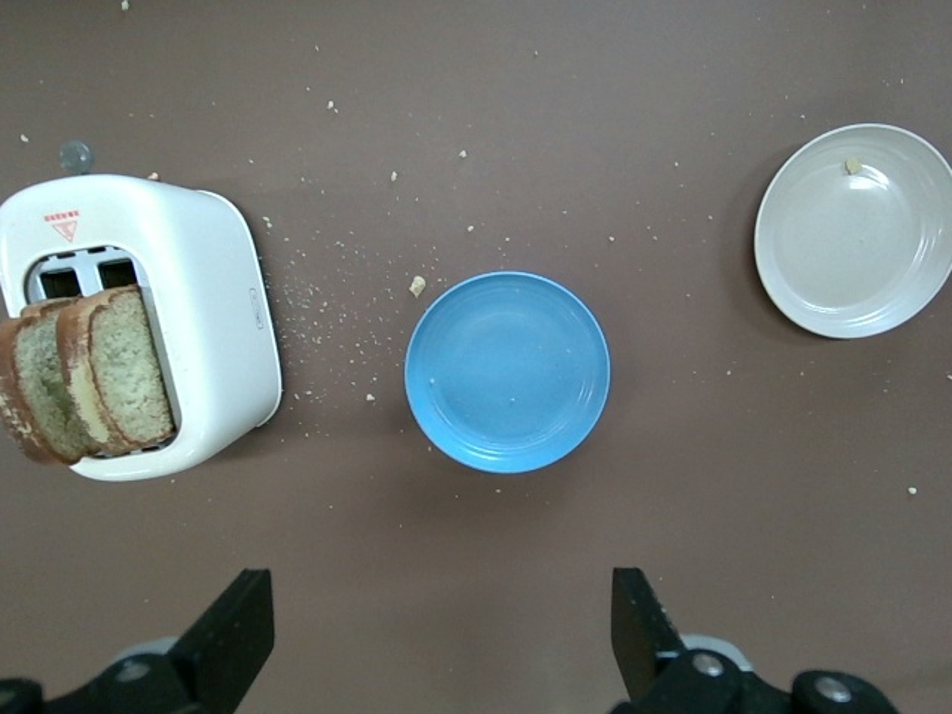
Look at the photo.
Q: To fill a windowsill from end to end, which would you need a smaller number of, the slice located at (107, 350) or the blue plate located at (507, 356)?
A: The blue plate
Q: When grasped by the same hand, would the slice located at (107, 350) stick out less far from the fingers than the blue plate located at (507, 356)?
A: Yes
